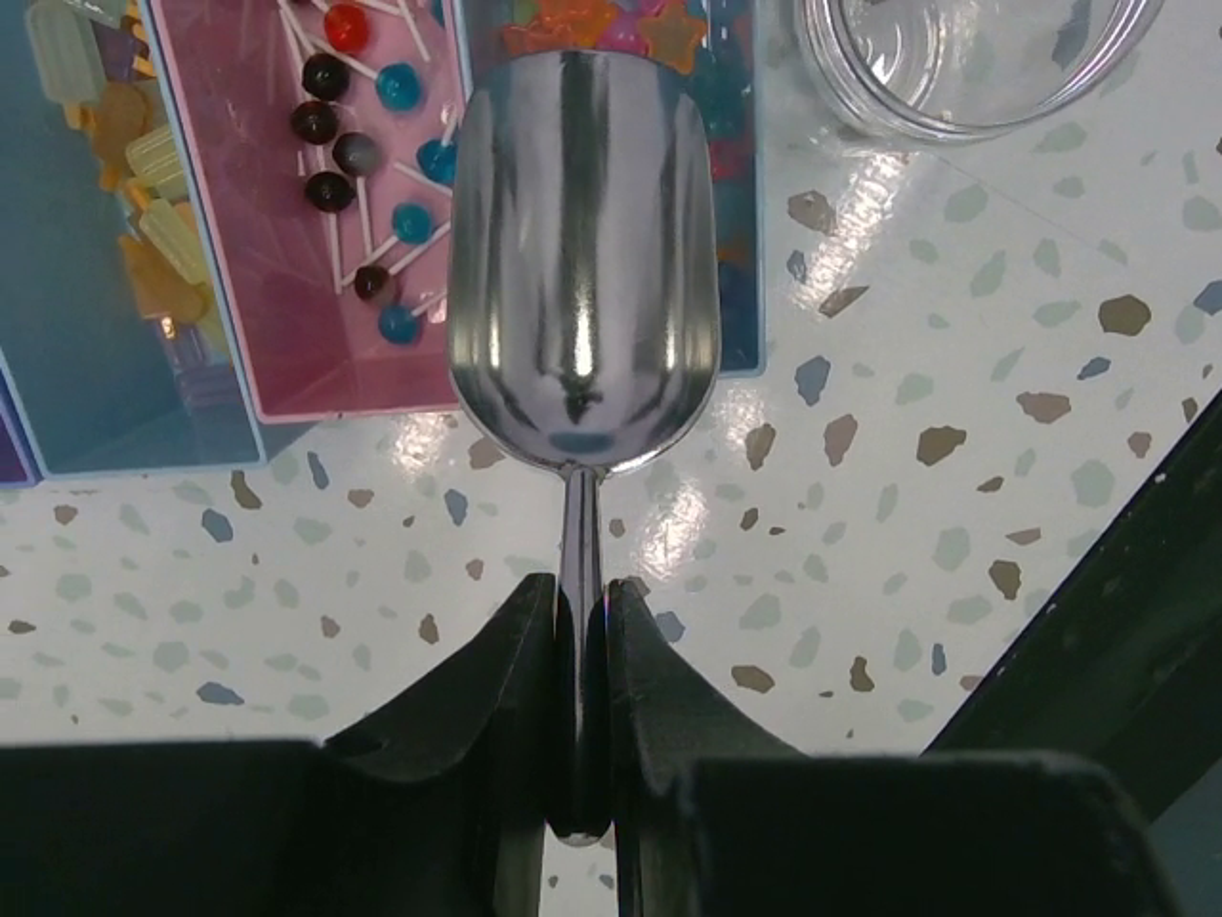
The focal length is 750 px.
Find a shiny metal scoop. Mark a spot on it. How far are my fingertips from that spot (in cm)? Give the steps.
Where the fingertips would meet: pixel (582, 588), depth ≈ 14.8 cm
Shiny metal scoop: pixel (583, 319), depth ≈ 12.9 cm
Ahead = object depth - fingertip depth = 12.9 - 14.8 = -1.9 cm
Right of the fingertips ≈ 0.1 cm
Down from the fingertips ≈ -4.9 cm
Total distance = √(ahead² + right² + down²) = √((-1.9)² + 0.1² + (-4.9)²) = 5.3 cm
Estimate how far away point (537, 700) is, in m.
0.102
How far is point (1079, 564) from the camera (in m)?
0.304
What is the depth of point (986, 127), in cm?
23.7
